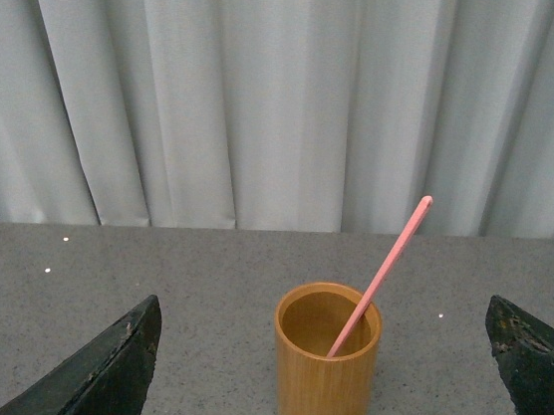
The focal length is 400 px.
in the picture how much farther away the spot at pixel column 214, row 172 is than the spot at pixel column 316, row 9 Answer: About 0.116m.
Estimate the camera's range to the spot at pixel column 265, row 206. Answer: 0.639m.
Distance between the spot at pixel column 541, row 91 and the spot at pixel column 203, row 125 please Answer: Best guess: 0.488m.
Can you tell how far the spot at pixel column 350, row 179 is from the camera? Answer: 0.637m from the camera.
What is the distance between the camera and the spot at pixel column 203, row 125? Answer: Maybe 0.551m.
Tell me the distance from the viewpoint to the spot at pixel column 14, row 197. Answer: About 0.660m from the camera.
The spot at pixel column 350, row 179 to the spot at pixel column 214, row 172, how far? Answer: approx 0.215m
